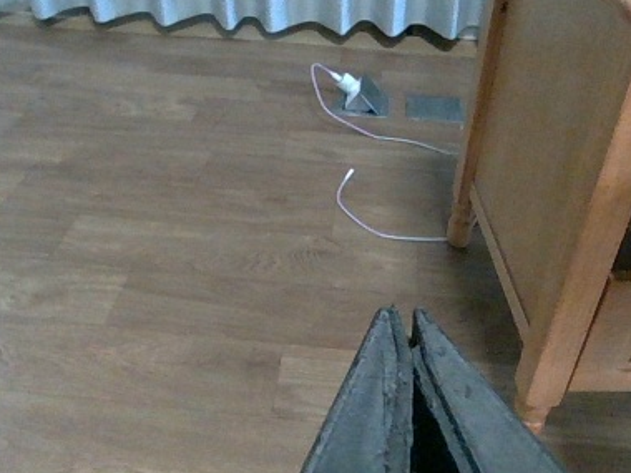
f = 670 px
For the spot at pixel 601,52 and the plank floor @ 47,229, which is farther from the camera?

The plank floor @ 47,229.

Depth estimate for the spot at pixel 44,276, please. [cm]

Roughly 95.8 cm.

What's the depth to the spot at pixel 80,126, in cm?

Roughly 129.8 cm.

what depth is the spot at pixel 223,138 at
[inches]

Roughly 50.5 in.

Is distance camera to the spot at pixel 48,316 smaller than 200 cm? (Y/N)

Y.

